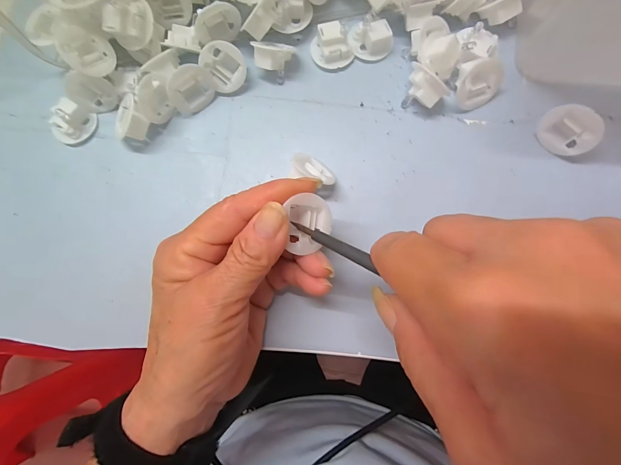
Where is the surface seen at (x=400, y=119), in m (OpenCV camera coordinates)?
(0.063, -0.080, 0.227)

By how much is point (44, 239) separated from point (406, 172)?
29.4cm

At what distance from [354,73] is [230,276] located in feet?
0.570

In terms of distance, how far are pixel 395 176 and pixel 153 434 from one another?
200 mm

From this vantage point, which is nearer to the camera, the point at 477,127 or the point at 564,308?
the point at 564,308

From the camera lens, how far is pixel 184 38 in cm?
21.4

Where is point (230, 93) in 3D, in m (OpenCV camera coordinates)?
(-0.059, -0.102, 0.232)

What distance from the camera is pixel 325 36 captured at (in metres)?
0.220

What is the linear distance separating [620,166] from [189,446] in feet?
1.007

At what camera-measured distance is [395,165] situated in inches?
8.82

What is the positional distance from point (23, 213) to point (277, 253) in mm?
224

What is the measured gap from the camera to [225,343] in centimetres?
15.1

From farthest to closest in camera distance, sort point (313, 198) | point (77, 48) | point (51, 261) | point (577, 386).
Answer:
point (51, 261), point (77, 48), point (313, 198), point (577, 386)

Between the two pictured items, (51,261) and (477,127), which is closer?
(477,127)

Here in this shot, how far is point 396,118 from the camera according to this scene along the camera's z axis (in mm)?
228

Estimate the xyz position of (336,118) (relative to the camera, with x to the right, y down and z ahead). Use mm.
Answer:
(19, -83, 231)

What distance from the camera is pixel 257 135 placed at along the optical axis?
232 mm

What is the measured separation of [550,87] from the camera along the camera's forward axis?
0.228 meters

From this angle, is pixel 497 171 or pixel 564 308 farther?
pixel 497 171

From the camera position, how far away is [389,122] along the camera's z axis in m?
0.228

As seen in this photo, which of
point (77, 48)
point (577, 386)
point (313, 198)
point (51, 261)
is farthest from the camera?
point (51, 261)

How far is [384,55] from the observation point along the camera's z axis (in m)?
0.232

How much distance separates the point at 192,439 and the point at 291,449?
0.136 metres
